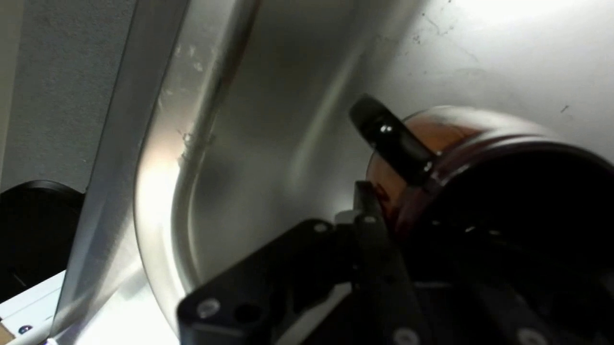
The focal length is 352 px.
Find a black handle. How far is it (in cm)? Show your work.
Location: (393, 139)
Endpoints: (378, 154), (406, 126)
Size in pixels = sqrt((406 - 378)^2 + (154 - 126)^2) = 40 px
Physical size ≈ 1.5 cm
Depth = focal length * physical size / size in pixels = 352 * 1.5 / 40 = 13.2 cm
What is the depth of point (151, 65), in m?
0.182
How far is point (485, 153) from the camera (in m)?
0.126
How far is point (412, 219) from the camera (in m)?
0.133
